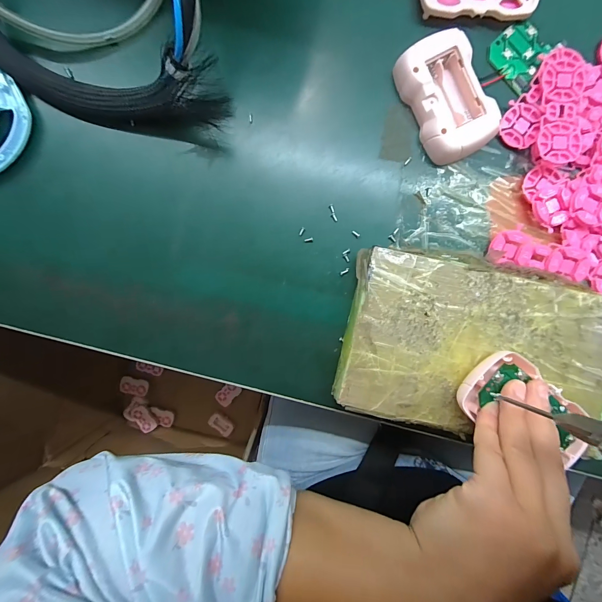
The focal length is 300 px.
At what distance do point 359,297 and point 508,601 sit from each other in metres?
0.173

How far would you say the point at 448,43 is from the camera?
0.697 feet

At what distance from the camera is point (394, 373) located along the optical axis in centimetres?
21.6

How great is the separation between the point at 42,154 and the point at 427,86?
0.305m

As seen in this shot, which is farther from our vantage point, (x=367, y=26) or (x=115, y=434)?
(x=115, y=434)

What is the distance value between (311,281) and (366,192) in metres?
0.082

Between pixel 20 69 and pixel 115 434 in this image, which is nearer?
pixel 20 69

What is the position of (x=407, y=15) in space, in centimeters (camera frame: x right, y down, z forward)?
(8.3, -22.2, 23.0)

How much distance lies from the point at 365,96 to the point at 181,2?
0.137 meters

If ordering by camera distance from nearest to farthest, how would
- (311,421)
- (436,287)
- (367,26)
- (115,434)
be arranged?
1. (436,287)
2. (367,26)
3. (311,421)
4. (115,434)

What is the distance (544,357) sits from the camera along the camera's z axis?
217 millimetres

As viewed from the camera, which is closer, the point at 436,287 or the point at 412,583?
the point at 412,583

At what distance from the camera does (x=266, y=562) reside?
0.496 ft

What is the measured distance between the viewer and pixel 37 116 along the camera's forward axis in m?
0.234

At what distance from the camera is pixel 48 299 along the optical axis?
253 millimetres

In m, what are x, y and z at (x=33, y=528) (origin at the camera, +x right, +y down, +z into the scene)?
(-0.135, 0.115, 0.149)

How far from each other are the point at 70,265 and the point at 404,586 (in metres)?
0.322

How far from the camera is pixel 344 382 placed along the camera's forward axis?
0.711 feet

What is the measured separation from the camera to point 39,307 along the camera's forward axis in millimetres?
253

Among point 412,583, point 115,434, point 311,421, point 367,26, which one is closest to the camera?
point 412,583

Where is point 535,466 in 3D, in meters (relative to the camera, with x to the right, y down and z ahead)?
(0.133, 0.094, 0.168)

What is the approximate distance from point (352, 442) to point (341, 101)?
349 mm

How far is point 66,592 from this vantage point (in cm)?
13.7
